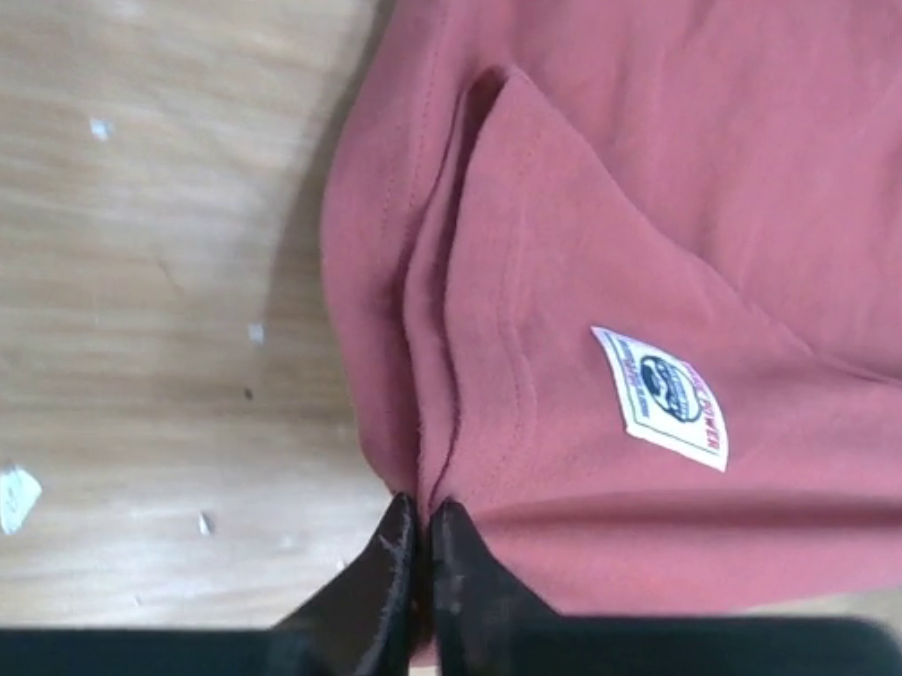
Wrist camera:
Pushing it toward the image centre, which direction does the round printed logo go: right or left? Format: JSON Answer: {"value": "left"}
Suppose the image is cut in two down the middle and only the left piece is saved. Is the part of the red cloth at (x=757, y=183) in the saved piece? Format: JSON Answer: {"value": "no"}
